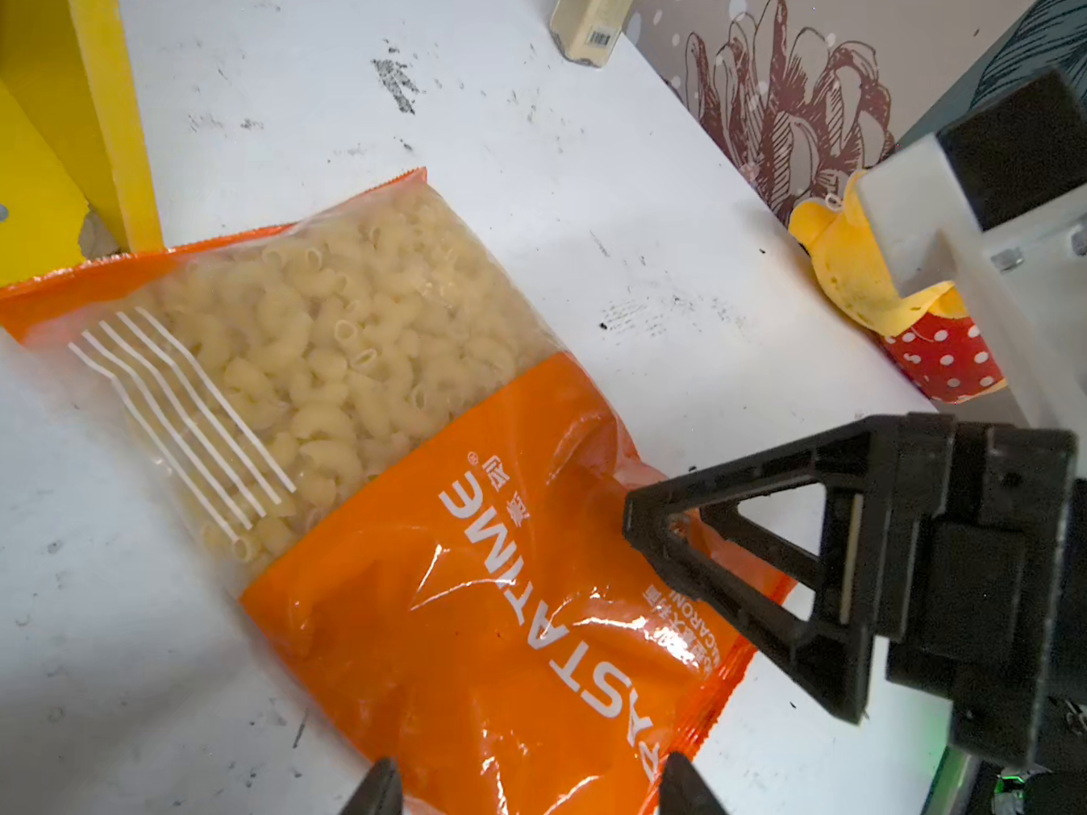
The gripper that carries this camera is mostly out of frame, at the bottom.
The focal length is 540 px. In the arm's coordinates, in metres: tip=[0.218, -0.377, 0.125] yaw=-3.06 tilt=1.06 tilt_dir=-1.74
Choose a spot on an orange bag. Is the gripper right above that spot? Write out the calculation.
Orange bag: at (496, 648)
Where the gripper would land: (417, 791)
Error right in the picture ≈ 0.021 m
Error up in the picture ≈ 0.038 m
Picture right, in the arm's axes = (cos(yaw), sin(yaw)) = (cos(-3.06), sin(-3.06)) = (-0.997, -0.082)
Picture up, in the arm's axes = (-sin(yaw), cos(yaw)) = (0.082, -0.997)
Move = error right × picture right + error up × picture up = 0.021 × (-0.997, -0.082) + 0.038 × (0.082, -0.997) = (-0.018, -0.040) m
Goal = tip + move = (0.218, -0.377) + (-0.018, -0.040) = (0.200, -0.417) m
Length of the move = √((-0.018)² + (-0.040)²) = 0.044 m
Lined up (within 0.02 m)? 0.044 ≥ 0.02, so no
